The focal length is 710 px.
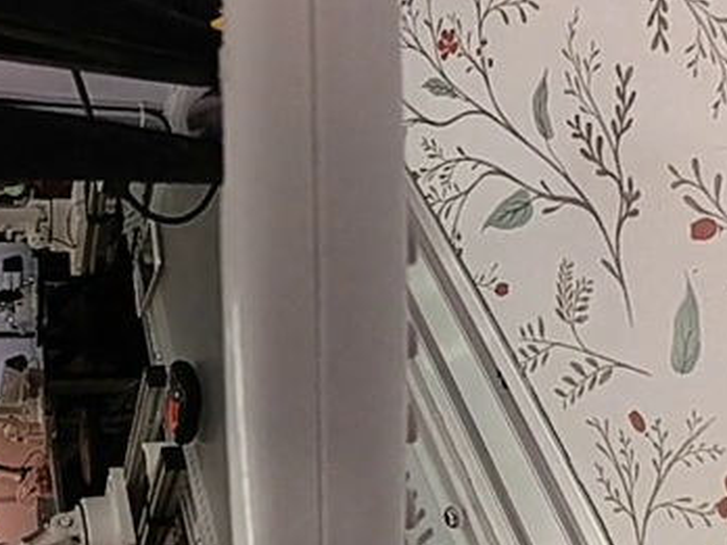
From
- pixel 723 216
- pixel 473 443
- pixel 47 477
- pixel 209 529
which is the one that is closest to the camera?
pixel 723 216

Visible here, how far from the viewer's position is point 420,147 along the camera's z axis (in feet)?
1.150

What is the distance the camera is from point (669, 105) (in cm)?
21.9

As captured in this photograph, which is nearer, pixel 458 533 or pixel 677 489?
pixel 677 489

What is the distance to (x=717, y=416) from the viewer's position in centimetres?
20.4

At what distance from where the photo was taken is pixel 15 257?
3.763 meters

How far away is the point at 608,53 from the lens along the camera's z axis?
24.2 centimetres

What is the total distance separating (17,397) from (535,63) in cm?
344.3

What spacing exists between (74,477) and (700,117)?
10.837 ft

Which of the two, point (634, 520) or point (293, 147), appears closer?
point (293, 147)

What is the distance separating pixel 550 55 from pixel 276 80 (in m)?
0.237

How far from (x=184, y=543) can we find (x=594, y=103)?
2.578ft

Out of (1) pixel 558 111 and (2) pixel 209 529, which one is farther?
(2) pixel 209 529

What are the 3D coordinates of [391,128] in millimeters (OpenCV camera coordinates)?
(2, -12, 60)

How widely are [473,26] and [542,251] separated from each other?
0.363 ft

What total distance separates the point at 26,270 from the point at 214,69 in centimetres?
407.1

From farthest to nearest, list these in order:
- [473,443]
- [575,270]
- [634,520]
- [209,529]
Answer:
[209,529], [473,443], [575,270], [634,520]

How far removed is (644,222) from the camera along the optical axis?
0.232 metres

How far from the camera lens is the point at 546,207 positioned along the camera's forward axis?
27.5 centimetres

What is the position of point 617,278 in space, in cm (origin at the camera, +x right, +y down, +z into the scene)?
(9.0, 0.3, 24.3)

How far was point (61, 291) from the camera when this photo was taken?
3612 millimetres

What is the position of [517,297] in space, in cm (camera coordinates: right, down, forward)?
(6.3, 1.1, 29.1)

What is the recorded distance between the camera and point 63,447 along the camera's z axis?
3060 mm
